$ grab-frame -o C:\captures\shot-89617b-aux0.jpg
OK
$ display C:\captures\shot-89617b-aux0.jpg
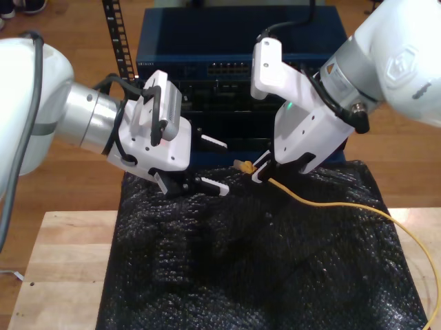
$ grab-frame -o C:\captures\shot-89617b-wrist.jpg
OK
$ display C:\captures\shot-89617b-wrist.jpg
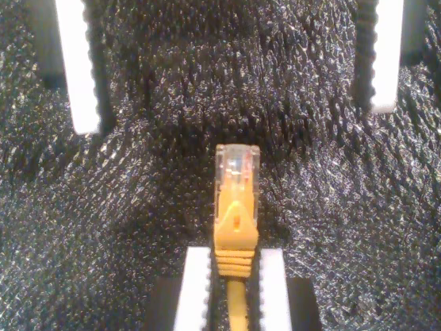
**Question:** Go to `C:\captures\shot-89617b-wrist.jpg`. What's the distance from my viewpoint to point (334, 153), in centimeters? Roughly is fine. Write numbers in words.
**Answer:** thirty-nine centimetres

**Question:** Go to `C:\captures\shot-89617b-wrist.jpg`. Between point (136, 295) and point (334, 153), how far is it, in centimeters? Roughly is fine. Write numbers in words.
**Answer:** nineteen centimetres

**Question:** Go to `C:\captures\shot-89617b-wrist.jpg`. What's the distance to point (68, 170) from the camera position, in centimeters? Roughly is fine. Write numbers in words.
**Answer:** thirty-nine centimetres

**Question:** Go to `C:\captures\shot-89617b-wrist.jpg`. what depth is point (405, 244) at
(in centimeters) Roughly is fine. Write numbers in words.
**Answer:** thirty-eight centimetres

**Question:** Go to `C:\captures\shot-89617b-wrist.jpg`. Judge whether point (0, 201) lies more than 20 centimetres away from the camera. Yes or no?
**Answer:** yes

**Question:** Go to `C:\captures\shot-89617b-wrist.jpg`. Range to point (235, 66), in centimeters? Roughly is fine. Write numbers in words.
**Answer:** forty centimetres

